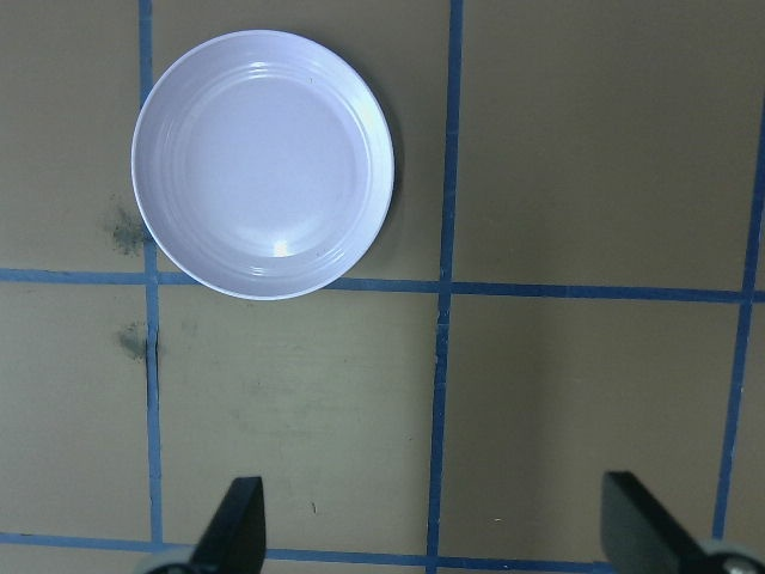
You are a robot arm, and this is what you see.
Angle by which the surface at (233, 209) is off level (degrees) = 2
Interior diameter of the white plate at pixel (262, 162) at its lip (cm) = 18.7
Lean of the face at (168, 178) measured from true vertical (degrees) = 58
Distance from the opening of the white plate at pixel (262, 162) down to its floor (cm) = 2.2
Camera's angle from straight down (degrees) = 8
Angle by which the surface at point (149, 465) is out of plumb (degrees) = 90
